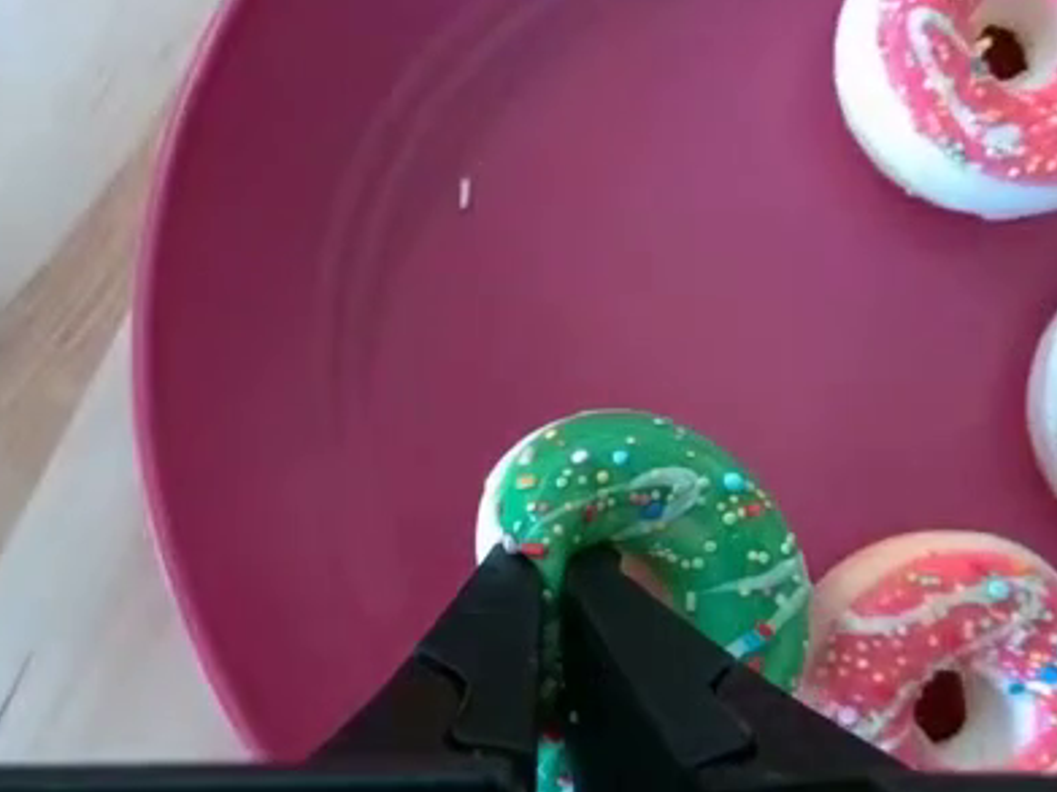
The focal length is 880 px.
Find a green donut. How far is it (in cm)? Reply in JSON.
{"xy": [615, 477], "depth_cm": 10.3}
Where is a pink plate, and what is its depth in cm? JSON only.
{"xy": [685, 268], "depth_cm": 13.8}
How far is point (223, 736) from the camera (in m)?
0.136
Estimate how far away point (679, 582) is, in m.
0.105
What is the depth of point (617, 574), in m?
0.098
